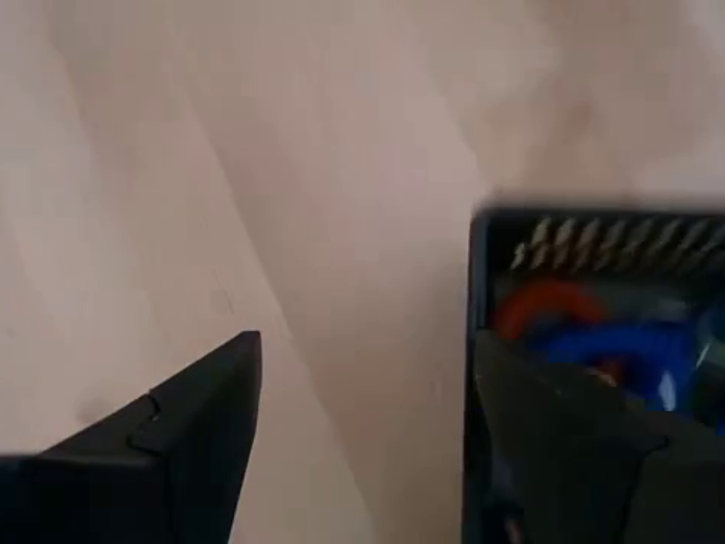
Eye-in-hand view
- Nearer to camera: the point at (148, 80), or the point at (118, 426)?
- the point at (118, 426)
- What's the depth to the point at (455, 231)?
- 0.195 m
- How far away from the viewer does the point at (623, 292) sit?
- 0.186 m
